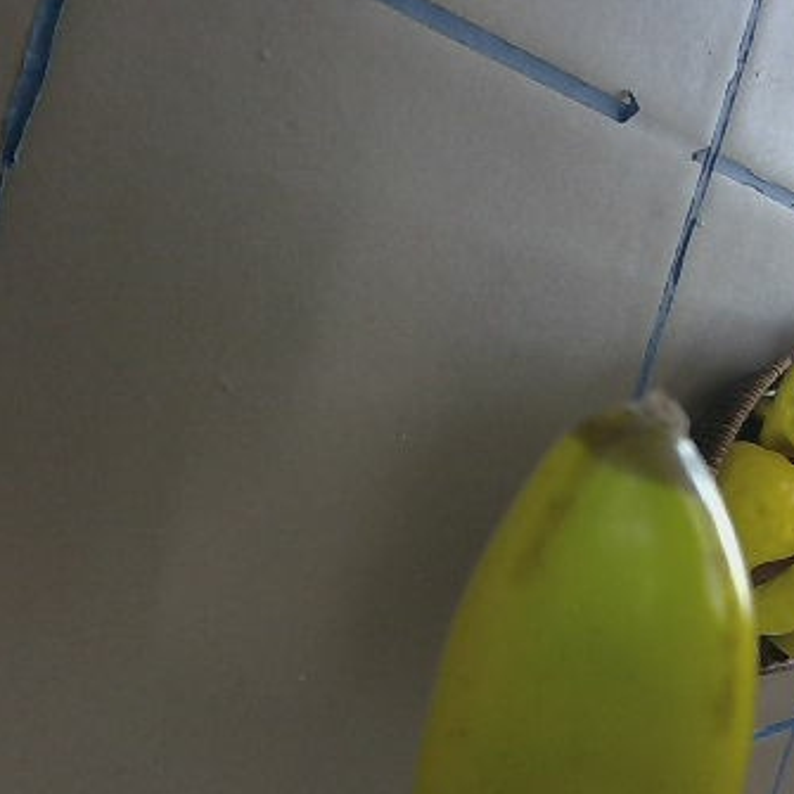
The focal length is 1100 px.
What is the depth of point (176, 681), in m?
0.436
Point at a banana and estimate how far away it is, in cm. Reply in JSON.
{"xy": [596, 690], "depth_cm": 12.2}
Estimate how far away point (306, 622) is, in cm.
48.1
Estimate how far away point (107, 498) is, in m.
0.394
